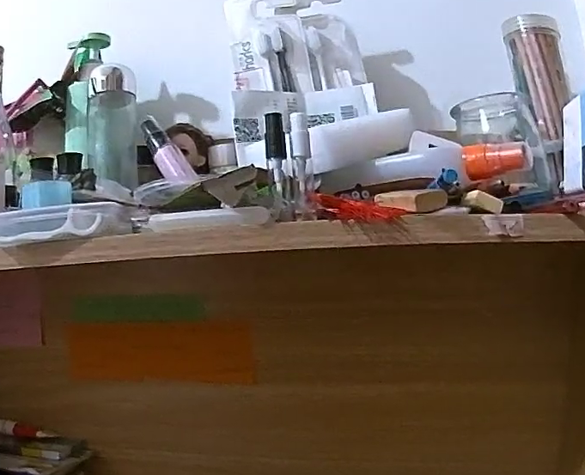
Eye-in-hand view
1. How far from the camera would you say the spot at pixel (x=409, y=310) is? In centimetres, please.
roughly 48.8 cm
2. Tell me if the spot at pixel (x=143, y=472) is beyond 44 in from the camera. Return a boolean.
false
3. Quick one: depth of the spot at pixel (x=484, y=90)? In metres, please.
roughly 0.501 m
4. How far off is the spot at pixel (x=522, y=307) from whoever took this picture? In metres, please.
roughly 0.474 m
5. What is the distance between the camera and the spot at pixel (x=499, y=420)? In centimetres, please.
roughly 47.4 cm
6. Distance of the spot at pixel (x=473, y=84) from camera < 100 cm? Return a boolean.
true
